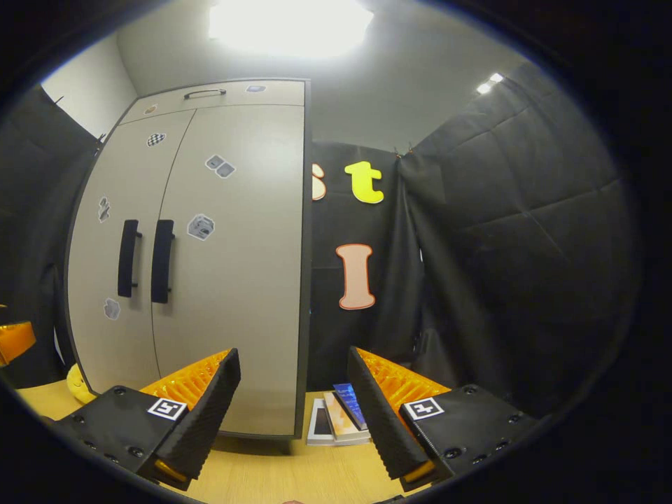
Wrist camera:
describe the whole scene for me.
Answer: a tall pale cabinet with stickers and dark handles stands in a space lined with black fabric, under a bright ceiling light. some colourful letter shapes are on the fabric to its right, and a few flat book-like items sit on the wood-toned surface below. two black and orange gripper fingers reach in from the bottom of the view.
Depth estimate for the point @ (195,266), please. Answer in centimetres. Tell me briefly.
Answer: Roughly 29.9 centimeters from the viewpoint.
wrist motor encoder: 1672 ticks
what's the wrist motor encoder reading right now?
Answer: it's reading 1672 ticks.
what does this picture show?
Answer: it's a wide-angle view from a gripper facing a tall, light-coloured cabinet, with dark fabric hung around it.
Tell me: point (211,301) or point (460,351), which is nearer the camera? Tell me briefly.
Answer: Closer: point (211,301)
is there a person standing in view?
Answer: no, there's nobody in view.
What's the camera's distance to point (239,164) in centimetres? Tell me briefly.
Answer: The depth is 34.2 centimeters.
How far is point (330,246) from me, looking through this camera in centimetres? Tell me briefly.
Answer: 101.4 centimeters.
